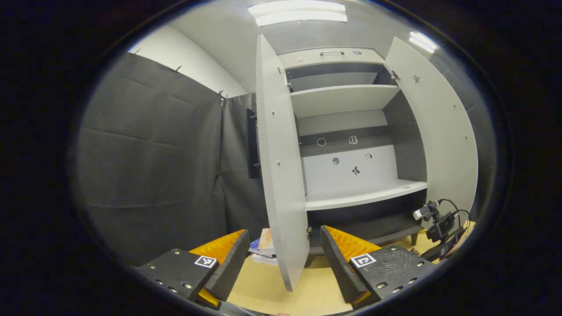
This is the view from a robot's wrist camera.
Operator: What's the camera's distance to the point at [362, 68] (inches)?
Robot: It's about 18.5 inches away.
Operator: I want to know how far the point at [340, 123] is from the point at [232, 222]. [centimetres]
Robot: Looks like 116.0 centimetres.
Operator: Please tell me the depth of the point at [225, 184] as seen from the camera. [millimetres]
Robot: About 1079 millimetres.
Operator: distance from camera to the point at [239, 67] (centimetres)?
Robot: The depth is 188.6 centimetres.
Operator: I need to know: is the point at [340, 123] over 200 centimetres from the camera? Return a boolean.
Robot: False
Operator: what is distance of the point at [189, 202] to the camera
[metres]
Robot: The depth is 0.771 metres.
